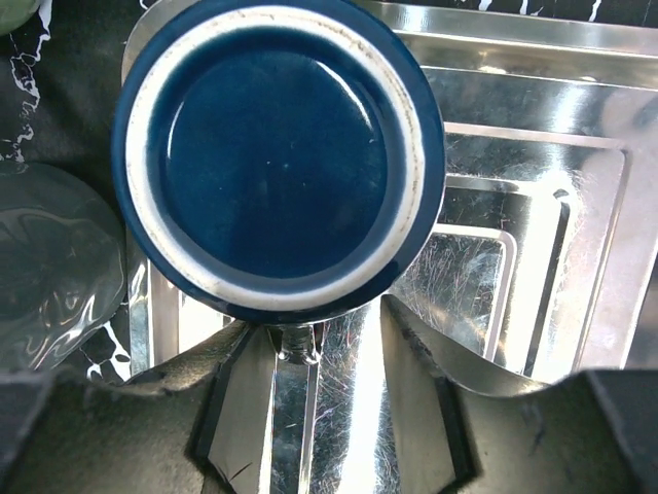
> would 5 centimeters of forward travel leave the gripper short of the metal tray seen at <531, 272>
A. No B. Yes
A
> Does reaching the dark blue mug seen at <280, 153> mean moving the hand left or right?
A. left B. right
A
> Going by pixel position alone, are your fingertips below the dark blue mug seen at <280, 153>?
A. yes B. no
A
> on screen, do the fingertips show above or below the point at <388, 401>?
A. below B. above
B
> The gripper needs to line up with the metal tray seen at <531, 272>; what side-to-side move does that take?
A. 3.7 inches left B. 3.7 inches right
B
